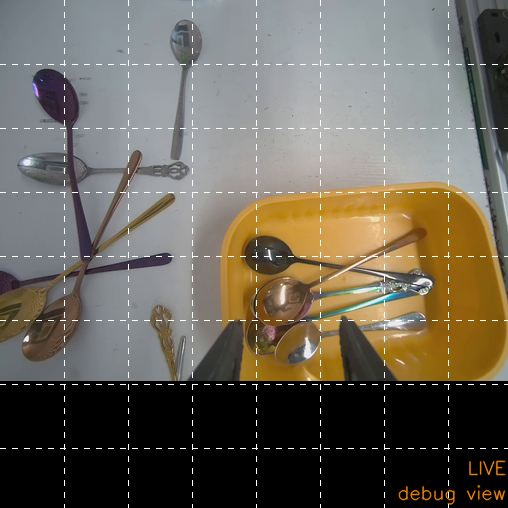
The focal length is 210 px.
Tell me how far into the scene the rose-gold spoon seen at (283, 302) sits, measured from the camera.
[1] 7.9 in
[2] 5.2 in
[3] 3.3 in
1
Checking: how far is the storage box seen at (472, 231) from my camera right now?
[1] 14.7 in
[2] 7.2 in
2
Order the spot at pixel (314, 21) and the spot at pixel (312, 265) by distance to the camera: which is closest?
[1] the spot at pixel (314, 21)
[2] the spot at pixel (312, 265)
2
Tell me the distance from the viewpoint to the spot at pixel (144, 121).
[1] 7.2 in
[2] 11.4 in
2
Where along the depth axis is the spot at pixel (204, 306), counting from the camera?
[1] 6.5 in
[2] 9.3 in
2
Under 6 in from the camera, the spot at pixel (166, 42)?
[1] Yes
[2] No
2
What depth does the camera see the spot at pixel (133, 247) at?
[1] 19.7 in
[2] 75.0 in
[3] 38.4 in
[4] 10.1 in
4
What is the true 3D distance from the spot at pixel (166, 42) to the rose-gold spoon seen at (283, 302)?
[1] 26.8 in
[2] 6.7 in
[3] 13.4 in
3
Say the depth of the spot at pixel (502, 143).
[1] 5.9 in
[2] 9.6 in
2
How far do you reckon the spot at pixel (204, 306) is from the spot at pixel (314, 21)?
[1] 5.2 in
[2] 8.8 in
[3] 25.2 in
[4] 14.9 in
4
